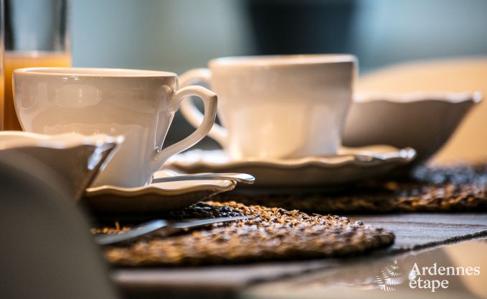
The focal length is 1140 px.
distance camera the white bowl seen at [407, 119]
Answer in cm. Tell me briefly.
Somewhere near 83.6 cm.

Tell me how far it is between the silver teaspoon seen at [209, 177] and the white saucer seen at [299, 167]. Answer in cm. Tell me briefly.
Close to 9.2 cm.

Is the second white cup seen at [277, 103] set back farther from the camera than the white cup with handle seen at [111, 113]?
Yes

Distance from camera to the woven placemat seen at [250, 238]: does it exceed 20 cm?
Yes

